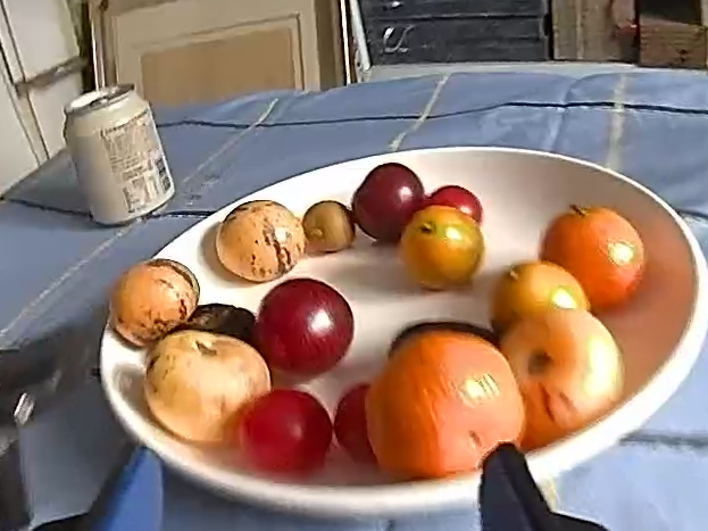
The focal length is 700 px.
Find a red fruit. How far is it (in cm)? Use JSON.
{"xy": [306, 320], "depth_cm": 27.4}
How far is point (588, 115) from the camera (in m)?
0.481
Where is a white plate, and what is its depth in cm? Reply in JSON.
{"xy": [659, 330], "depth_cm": 24.0}
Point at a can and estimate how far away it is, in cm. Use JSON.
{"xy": [110, 130], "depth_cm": 45.6}
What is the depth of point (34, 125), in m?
1.526
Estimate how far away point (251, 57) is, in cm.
139.1
